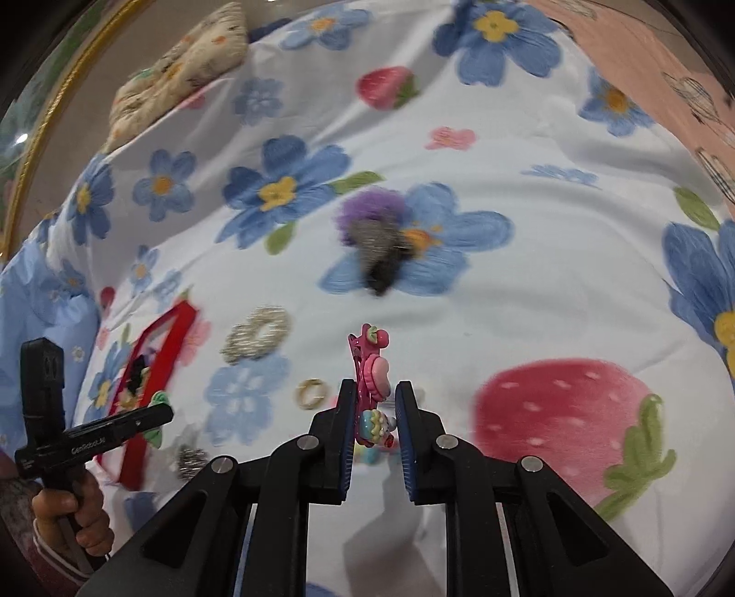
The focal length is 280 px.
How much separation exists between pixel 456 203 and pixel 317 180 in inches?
10.76

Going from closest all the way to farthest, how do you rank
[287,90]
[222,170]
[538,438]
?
1. [538,438]
2. [287,90]
3. [222,170]

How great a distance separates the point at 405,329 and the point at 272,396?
0.119 metres

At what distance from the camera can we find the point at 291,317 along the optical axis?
0.852ft

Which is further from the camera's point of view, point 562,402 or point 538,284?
point 538,284

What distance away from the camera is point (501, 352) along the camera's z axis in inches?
6.24

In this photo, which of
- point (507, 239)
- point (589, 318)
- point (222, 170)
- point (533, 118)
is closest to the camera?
point (589, 318)

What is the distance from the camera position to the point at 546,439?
0.370 feet

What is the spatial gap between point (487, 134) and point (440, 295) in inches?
12.83

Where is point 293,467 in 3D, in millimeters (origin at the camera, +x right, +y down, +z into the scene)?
(-22, 41, 67)

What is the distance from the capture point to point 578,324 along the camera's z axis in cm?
14.4

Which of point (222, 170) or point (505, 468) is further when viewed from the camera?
point (222, 170)

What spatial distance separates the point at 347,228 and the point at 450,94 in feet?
1.125

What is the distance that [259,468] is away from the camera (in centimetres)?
6.9

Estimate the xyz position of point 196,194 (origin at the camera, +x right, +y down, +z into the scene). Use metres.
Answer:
(-0.377, -0.257, 0.478)

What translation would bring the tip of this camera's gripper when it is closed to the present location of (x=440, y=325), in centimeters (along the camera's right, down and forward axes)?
(4.5, -3.0, 6.0)

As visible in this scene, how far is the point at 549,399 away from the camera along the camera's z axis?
0.125 metres

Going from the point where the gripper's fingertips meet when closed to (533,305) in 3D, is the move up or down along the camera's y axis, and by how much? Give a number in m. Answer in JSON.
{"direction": "up", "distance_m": 0.043}

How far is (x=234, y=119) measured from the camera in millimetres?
419

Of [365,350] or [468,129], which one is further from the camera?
[468,129]

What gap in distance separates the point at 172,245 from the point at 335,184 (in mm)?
421

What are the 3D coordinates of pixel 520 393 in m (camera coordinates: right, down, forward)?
(0.080, 0.043, 0.136)

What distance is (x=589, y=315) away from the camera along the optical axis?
0.473 ft

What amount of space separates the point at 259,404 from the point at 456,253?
206mm

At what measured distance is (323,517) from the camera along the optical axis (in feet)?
0.418

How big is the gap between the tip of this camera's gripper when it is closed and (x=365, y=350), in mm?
21

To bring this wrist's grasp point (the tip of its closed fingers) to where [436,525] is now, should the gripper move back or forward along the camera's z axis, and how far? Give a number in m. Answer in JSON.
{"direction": "back", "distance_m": 0.023}
